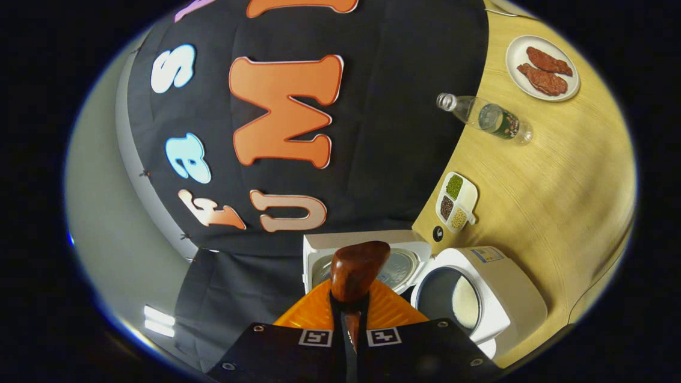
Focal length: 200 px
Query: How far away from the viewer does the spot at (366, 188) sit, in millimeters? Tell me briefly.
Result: The spot at (366, 188) is at a depth of 639 mm.
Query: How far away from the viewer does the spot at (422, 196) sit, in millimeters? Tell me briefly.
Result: The spot at (422, 196) is at a depth of 670 mm.
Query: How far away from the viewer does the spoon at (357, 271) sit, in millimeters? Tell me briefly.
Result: The spoon at (357, 271) is at a depth of 88 mm.
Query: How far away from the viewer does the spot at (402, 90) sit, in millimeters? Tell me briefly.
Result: The spot at (402, 90) is at a depth of 405 mm.
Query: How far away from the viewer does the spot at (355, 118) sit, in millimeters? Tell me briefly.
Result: The spot at (355, 118) is at a depth of 466 mm.
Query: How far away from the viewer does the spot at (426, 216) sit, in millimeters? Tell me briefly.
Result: The spot at (426, 216) is at a depth of 686 mm.
